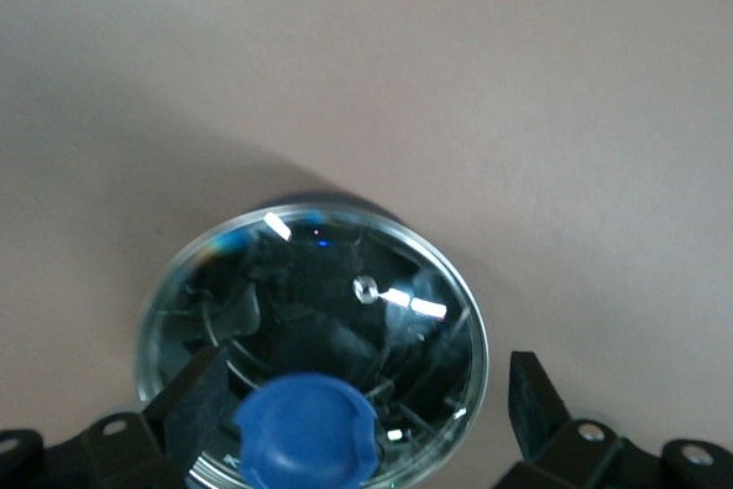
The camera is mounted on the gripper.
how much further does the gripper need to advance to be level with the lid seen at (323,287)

3 in

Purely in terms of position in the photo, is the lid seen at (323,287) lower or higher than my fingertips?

Higher

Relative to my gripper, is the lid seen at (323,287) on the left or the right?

Left

